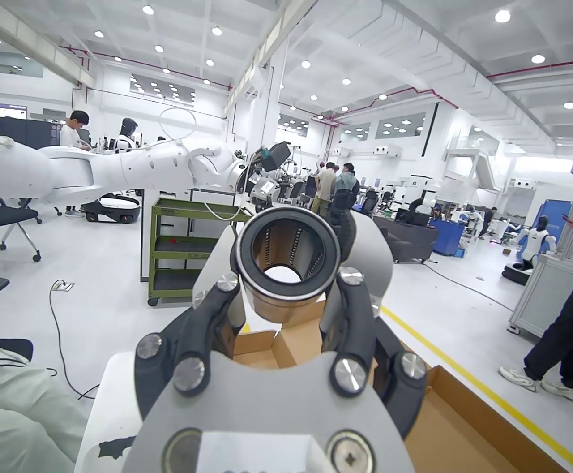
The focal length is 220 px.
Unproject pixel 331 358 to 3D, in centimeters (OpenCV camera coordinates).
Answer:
(1.6, 3.9, 6.2)

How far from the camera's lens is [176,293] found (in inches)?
61.46

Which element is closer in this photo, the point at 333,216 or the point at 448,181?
the point at 333,216

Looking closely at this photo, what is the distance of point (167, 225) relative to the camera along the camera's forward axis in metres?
1.72

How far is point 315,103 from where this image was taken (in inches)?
240.04

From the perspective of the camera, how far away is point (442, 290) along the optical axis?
2.59 m

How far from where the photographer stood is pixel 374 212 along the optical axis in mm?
3914

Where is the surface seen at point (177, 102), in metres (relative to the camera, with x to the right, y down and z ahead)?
(-2.806, -3.436, 5.817)

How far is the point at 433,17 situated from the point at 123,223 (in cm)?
523.9

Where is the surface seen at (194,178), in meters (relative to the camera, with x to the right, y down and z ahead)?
(-0.197, -0.112, 0.496)

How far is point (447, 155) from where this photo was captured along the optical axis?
4793 millimetres

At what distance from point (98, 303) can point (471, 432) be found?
6.577 ft

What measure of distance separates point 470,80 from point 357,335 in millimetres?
5066

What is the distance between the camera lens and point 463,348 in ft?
5.31

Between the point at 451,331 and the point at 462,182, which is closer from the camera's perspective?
the point at 451,331

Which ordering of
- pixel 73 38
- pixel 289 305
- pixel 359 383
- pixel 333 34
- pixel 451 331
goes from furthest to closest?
pixel 73 38 → pixel 333 34 → pixel 451 331 → pixel 289 305 → pixel 359 383

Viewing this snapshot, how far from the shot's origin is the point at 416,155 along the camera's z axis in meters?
5.27

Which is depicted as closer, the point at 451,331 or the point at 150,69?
the point at 451,331

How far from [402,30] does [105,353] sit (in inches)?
183.02

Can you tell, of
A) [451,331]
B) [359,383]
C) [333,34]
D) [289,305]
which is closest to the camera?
[359,383]

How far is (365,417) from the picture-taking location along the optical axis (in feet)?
0.16

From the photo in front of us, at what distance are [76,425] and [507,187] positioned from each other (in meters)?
7.38

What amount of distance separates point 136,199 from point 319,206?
9.953 feet
